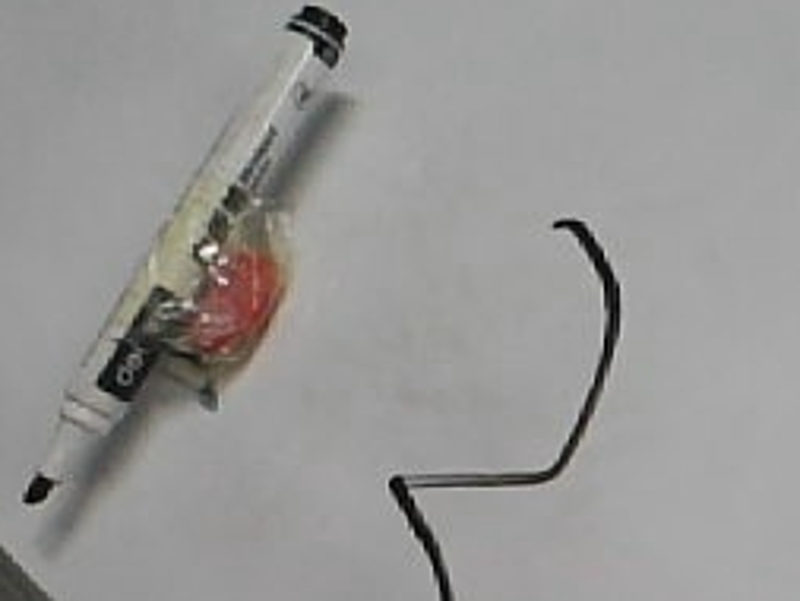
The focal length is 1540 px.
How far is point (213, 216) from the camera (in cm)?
37.0
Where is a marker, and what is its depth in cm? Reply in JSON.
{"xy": [226, 188], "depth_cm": 37.1}
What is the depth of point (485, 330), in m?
0.34
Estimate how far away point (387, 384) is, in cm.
34.8
